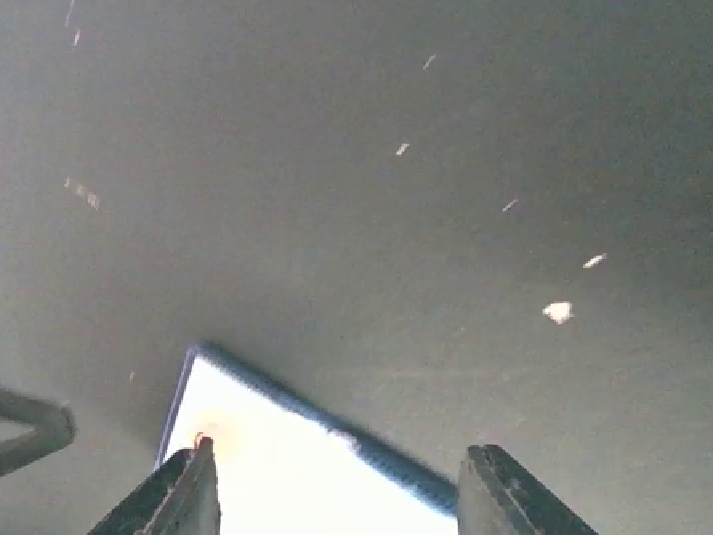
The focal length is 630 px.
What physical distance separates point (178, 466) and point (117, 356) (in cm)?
25.4

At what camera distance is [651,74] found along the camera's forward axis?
183 mm

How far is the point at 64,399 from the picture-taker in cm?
34.0

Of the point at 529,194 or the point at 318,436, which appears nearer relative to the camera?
the point at 529,194

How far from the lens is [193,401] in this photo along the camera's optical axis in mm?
267

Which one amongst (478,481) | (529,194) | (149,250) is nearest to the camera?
(478,481)

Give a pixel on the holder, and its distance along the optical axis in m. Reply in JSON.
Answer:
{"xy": [295, 508], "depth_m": 0.229}

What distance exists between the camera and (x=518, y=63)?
0.207 meters

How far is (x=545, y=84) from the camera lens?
20.1 cm

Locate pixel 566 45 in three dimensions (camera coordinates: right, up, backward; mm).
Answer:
(65, 69, -198)

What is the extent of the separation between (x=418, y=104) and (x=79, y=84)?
242 mm

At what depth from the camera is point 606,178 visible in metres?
0.187

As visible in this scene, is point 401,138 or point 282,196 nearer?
point 401,138

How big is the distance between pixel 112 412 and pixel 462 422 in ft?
0.631

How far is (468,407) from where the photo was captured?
204mm

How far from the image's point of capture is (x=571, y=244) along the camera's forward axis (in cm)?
19.1

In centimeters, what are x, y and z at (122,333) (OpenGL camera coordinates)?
(-12.0, -3.4, -31.5)

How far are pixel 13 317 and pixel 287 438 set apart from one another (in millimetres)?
245
